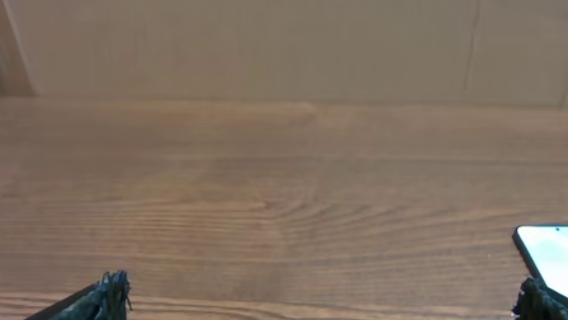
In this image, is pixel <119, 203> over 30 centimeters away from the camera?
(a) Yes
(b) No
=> a
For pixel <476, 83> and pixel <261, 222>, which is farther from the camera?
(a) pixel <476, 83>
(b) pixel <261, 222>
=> a
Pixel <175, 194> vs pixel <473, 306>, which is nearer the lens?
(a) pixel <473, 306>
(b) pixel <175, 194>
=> a
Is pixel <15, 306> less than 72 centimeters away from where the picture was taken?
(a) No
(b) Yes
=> b
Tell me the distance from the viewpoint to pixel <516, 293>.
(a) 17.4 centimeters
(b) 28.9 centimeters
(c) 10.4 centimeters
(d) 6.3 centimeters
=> b
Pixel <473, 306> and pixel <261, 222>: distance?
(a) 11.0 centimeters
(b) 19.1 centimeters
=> b
